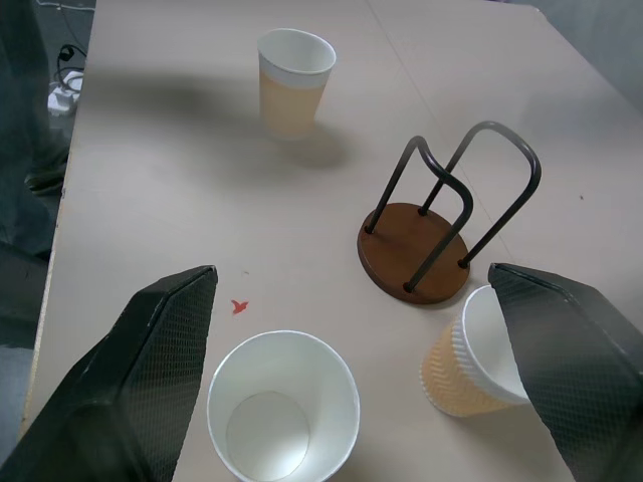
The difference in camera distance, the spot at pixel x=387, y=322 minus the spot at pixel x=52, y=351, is 6.6 centimetres.
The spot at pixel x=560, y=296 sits 7.6 centimetres from the camera.
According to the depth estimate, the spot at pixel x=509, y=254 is 39.2 centimetres from the camera.
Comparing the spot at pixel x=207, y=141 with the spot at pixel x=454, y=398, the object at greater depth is the spot at pixel x=207, y=141.
